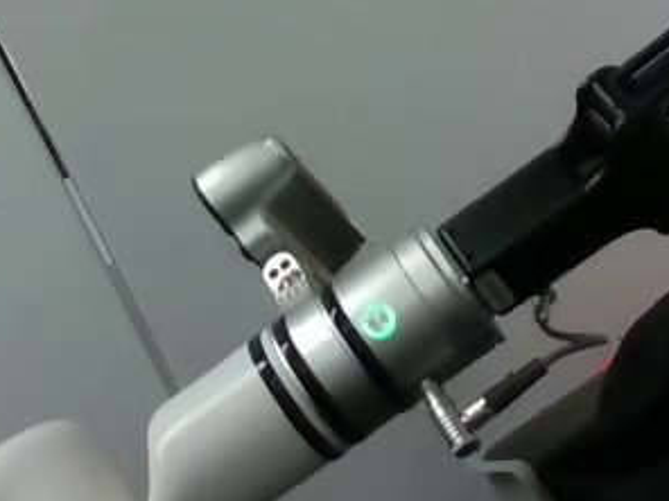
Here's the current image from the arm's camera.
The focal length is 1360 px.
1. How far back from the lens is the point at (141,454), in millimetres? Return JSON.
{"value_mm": 805}
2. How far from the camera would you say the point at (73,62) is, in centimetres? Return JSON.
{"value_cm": 81.1}
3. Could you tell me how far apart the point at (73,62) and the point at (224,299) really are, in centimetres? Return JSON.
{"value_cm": 16.9}
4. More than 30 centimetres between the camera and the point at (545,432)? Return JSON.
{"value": true}
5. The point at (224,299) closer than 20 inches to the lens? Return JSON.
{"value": false}
